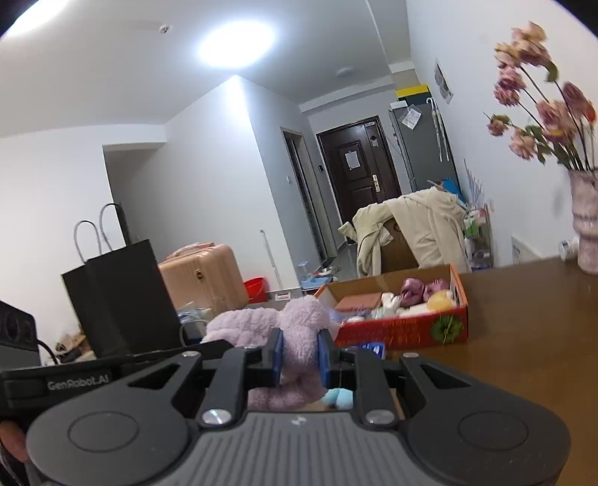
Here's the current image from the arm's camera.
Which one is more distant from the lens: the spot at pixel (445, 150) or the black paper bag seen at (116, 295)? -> spot at pixel (445, 150)
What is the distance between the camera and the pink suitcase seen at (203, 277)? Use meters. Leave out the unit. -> 0.761
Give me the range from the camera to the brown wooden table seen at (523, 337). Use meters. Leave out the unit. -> 0.342
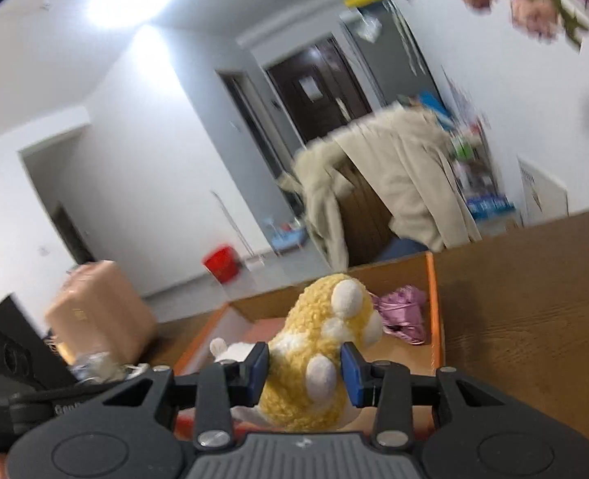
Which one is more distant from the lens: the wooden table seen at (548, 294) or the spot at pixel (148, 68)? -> spot at pixel (148, 68)
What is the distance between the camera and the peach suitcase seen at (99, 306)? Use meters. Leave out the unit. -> 0.545
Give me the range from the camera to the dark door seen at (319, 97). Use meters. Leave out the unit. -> 4.184
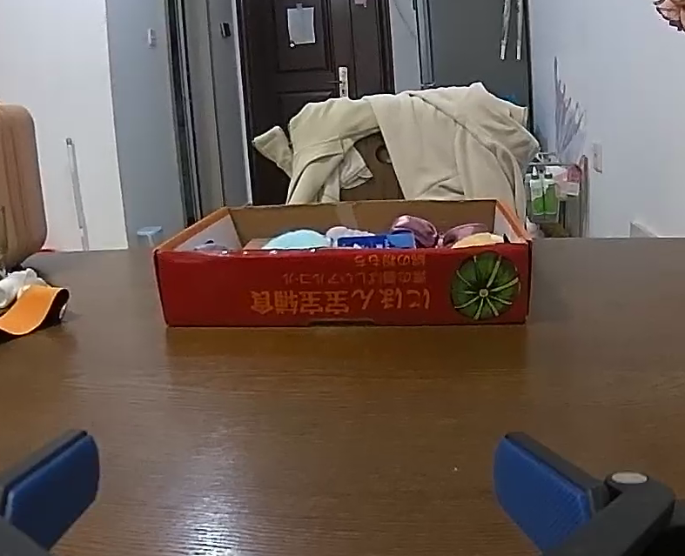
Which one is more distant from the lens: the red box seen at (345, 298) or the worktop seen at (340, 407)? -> red box
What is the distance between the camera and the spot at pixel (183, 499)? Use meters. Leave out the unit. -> 0.319
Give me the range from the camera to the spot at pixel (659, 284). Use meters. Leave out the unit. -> 0.623
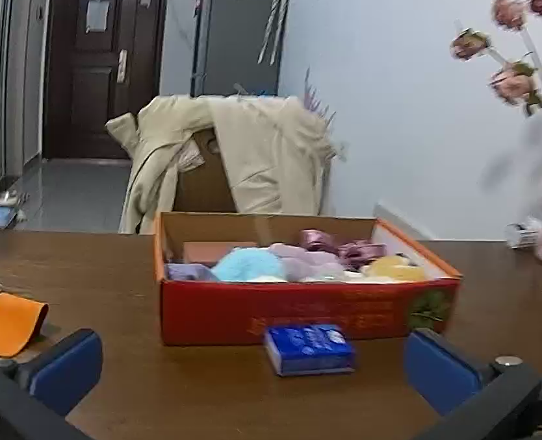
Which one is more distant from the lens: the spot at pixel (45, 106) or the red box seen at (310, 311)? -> spot at pixel (45, 106)
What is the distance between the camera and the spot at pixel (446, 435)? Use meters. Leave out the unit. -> 0.070
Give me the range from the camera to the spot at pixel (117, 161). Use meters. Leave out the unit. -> 4.662
